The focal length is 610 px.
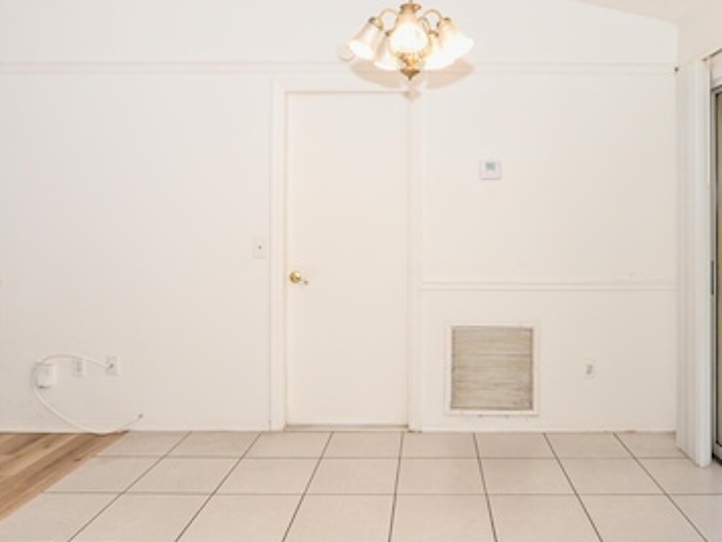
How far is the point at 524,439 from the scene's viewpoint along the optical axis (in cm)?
353

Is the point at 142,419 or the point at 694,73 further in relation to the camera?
the point at 142,419

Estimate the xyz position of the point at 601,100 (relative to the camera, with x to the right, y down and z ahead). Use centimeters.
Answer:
(143, -101, 353)

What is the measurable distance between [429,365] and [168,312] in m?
1.61

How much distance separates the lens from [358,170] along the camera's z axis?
3.75 m

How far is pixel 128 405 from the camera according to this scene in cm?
384

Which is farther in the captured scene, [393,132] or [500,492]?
[393,132]

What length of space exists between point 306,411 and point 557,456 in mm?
1527

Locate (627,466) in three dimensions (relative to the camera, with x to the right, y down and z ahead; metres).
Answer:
(1.38, 1.01, 3.07)

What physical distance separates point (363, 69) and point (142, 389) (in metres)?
2.35

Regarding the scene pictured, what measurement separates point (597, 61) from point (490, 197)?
1.01 m

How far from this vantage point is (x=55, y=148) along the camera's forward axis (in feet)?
12.6

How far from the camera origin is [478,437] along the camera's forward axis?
11.8 ft

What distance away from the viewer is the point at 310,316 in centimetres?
382

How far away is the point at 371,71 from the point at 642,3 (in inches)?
61.9

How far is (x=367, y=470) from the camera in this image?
10.3 ft

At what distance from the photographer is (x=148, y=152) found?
3.78 metres

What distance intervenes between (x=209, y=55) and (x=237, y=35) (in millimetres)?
207

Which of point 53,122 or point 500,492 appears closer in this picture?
point 500,492

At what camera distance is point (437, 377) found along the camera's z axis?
3694 mm

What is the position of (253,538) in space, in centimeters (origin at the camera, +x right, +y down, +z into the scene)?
(-42, 106, 245)
